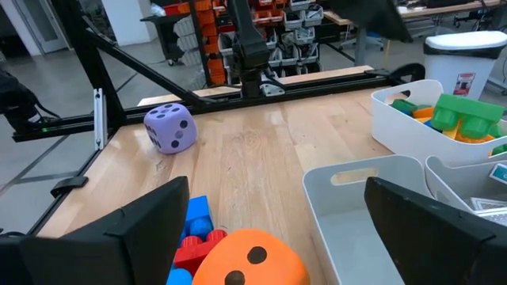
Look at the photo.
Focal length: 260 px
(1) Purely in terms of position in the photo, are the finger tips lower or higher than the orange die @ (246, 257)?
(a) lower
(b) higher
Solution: (b)
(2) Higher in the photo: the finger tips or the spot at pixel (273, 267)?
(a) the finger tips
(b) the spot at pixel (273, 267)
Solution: (a)
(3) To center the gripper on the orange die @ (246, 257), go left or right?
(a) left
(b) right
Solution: (a)
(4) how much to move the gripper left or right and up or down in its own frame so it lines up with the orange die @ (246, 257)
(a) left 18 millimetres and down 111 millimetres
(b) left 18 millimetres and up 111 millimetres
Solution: (a)
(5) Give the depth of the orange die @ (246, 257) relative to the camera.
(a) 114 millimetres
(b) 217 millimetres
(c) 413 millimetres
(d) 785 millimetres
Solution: (b)
